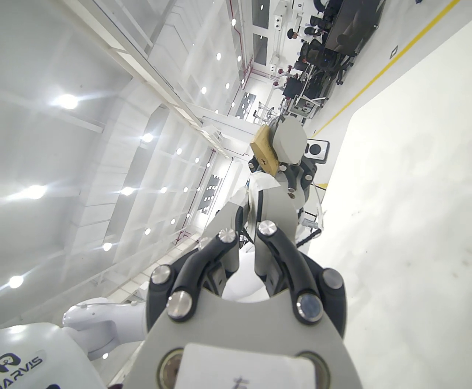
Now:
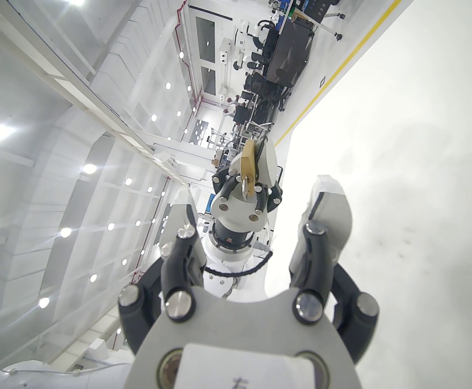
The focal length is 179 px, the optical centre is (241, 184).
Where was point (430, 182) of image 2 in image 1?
out of view
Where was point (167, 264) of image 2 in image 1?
moved
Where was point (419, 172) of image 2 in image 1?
out of view
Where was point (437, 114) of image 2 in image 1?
out of view
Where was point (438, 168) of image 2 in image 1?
out of view
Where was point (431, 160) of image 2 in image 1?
out of view
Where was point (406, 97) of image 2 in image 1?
out of view
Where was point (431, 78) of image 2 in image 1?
out of view
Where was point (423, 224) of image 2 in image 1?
out of view
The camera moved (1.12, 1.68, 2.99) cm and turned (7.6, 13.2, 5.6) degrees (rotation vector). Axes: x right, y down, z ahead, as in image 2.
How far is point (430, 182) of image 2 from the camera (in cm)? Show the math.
In image 1: out of view, so can't triangulate
Estimated depth ≈ 19.1 cm
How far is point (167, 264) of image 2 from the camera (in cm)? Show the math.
In image 1: it moved, so can't triangulate
Estimated depth ≈ 8.5 cm
